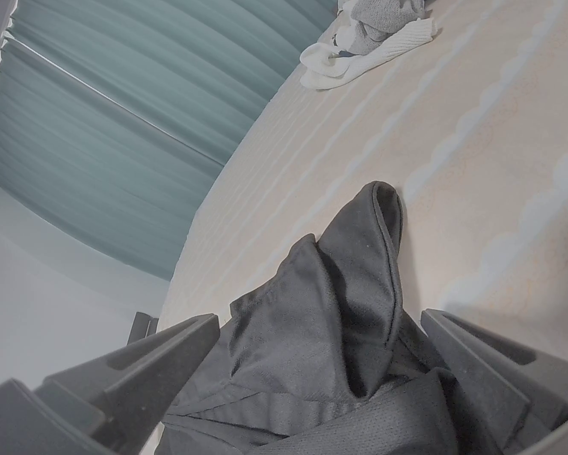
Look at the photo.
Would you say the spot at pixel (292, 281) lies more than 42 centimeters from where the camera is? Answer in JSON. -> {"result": false}
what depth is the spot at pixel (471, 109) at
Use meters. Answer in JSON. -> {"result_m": 0.110}
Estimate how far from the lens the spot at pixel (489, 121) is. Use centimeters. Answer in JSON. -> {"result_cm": 9.6}
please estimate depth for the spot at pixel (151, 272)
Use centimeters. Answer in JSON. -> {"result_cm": 230.4}
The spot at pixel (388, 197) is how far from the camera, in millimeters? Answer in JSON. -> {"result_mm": 137}
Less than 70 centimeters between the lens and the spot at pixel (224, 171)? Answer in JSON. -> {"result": false}
